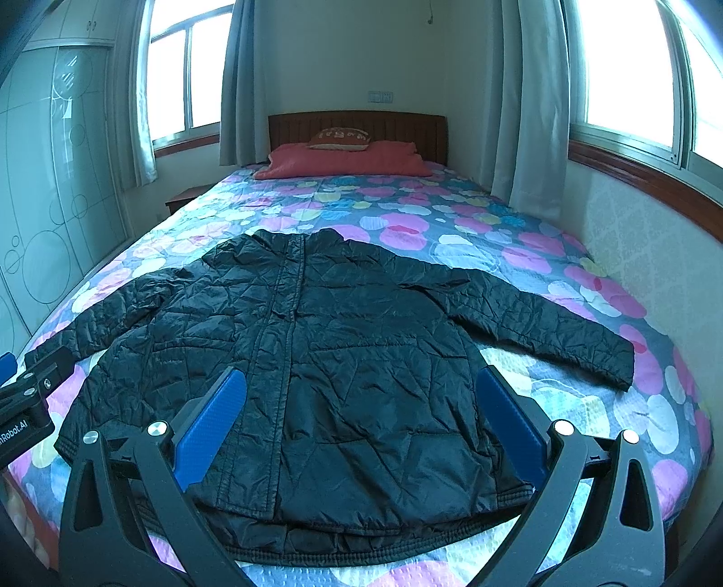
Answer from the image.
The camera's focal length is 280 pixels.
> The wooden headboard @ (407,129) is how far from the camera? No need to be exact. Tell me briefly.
About 165 cm from the camera.
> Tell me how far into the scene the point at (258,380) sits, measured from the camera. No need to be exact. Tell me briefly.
The camera is 29 cm from the point at (258,380).
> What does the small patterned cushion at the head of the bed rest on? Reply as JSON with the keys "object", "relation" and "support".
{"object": "small patterned cushion", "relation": "on", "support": "long red pillow"}
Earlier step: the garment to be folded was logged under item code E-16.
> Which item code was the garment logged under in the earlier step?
The garment was logged under item code E-16.
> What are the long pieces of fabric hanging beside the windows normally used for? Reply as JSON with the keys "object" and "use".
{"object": "curtains", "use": "covering windows to block light and give privacy"}
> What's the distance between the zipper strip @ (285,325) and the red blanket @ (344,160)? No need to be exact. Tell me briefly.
About 127 cm apart.
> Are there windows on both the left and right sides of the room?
Yes, on both sides.
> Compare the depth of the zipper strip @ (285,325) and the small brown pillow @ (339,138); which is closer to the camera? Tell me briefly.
The zipper strip is nearer.
